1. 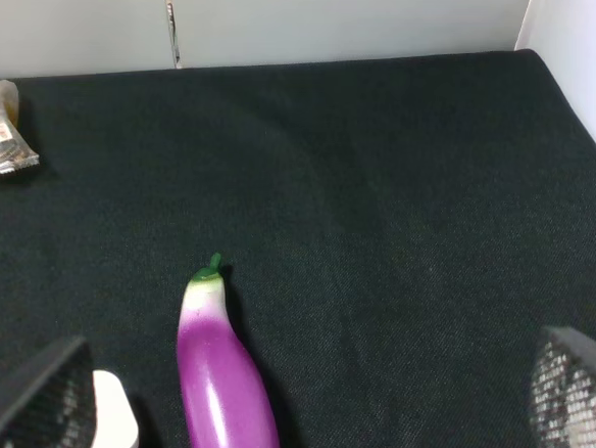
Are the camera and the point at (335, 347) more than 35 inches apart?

no

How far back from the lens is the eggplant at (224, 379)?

around 14.8 inches

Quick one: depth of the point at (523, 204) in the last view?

around 21.3 inches

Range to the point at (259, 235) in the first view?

around 20.0 inches

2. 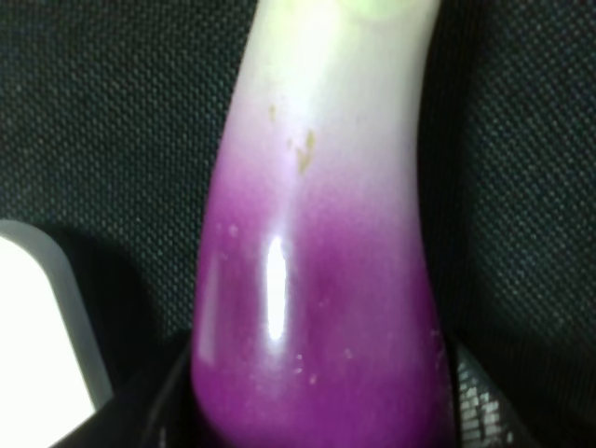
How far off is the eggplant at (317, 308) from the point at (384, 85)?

around 1.4 inches

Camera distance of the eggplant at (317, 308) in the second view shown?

around 3.4 inches

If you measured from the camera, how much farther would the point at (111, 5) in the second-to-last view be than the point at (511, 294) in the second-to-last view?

around 5.7 inches

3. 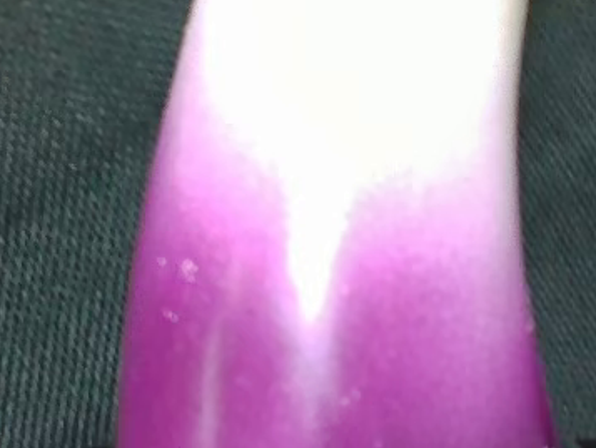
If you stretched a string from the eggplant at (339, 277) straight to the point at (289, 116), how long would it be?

around 0.6 inches

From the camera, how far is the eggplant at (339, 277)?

around 3.4 inches

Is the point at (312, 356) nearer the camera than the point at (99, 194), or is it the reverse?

the point at (312, 356)

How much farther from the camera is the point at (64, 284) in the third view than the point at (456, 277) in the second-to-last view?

1.9 inches

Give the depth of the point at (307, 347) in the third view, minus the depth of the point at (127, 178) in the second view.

-2.0 inches

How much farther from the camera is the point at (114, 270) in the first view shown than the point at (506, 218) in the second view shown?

13.5 inches

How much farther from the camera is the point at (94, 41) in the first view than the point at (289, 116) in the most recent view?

21.8 inches

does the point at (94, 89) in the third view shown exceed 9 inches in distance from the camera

no

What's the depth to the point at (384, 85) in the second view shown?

around 3.5 inches

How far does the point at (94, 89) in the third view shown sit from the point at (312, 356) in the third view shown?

around 4.2 inches

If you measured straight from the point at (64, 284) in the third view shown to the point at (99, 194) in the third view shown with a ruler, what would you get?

around 0.7 inches

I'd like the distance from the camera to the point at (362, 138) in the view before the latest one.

around 3.5 inches

